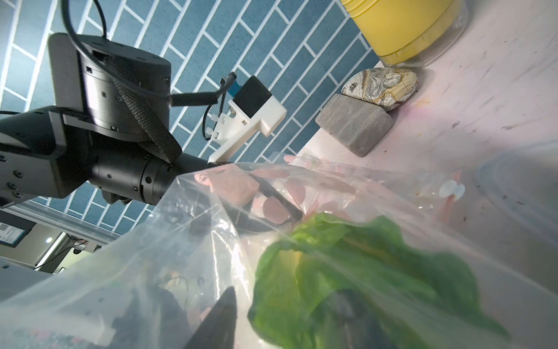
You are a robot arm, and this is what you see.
What's the distance between the gripper's fingertips and the patterned stone?
Answer:
11.9 in
Would the gripper still be short of the grey stone block after advancing 8 in in the direction it points?
Answer:
Yes
Is the grey stone block sitting left or right of the fingertips?
Answer:
Right
